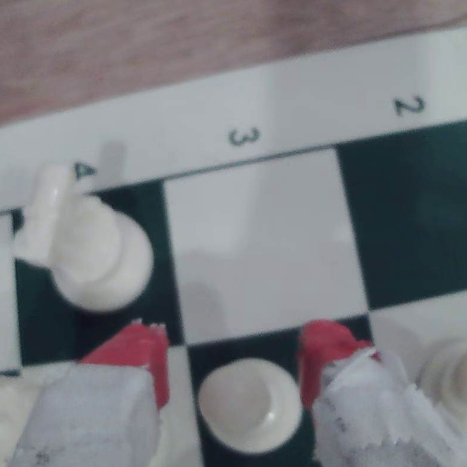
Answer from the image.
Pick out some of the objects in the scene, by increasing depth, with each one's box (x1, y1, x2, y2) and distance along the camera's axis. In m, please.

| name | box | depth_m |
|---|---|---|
| white chess pawn | [198, 358, 302, 454] | 0.130 |
| white chess pawn | [14, 164, 153, 313] | 0.136 |

